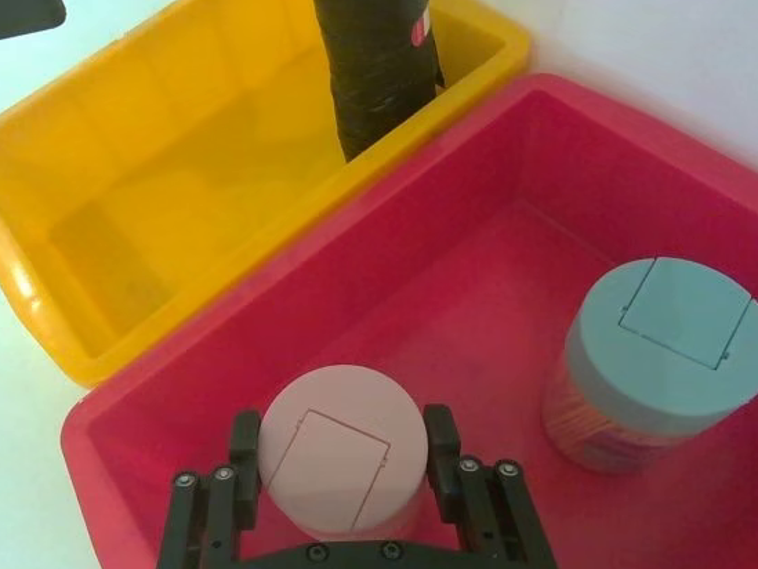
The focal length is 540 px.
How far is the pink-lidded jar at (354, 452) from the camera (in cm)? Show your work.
Actual size ≈ 4.9 cm
Edges: (258, 452), (427, 452)
Size in the image = 427 - 258 = 169 px
Distance from the camera = focal length * actual size / size in the image = 540 * 4.9 / 169 = 15.7 cm
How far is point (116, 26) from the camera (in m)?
0.41
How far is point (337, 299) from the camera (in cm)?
23.4
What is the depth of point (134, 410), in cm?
19.7
